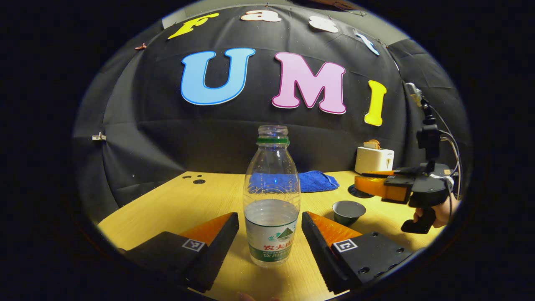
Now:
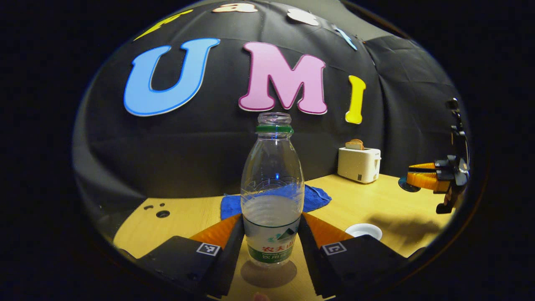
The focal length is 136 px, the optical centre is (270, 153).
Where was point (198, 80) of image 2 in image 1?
[241, 83]
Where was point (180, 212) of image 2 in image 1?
[213, 182]
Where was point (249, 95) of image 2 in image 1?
[280, 96]
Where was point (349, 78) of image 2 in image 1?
[369, 83]
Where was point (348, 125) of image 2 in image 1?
[368, 126]
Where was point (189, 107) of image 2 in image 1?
[234, 101]
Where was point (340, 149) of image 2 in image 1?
[358, 148]
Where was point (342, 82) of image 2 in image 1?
[362, 86]
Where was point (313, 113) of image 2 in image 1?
[333, 113]
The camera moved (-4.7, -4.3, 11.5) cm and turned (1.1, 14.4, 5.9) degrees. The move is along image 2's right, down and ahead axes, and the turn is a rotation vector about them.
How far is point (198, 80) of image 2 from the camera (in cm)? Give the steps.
Same point in image 1: (241, 83)
Lens distortion: too large to triangulate
Depth by eye ≈ 29.8 cm
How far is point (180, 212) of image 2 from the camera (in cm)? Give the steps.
Same point in image 1: (213, 182)
Lens distortion: too large to triangulate
Depth by eye ≈ 31.5 cm
